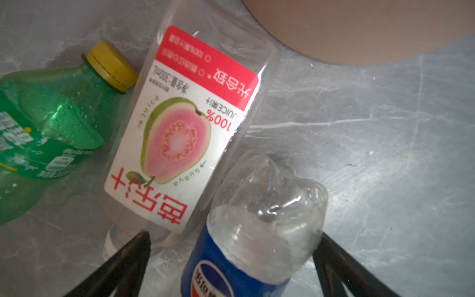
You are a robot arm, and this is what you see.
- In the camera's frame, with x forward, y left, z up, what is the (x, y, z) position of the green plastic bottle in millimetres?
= [103, 107, 24]
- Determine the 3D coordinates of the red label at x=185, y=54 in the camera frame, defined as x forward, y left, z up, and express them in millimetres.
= [84, 23, 43]
